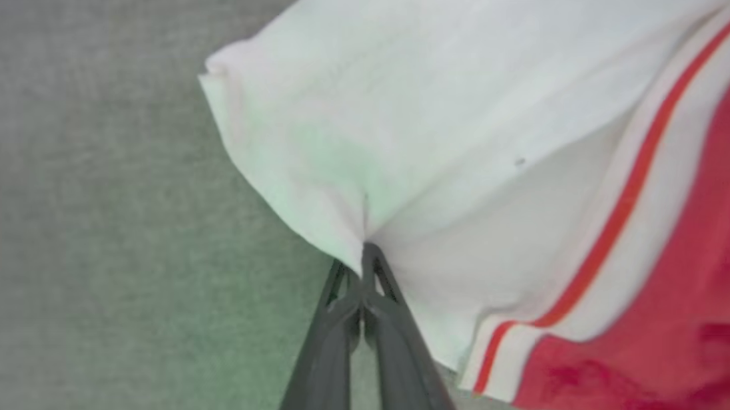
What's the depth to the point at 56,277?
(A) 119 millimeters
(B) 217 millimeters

A

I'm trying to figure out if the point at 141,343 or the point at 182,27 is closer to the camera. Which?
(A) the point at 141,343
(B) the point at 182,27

B

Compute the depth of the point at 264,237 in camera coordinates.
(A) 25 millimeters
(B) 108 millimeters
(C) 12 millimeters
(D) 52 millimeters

B

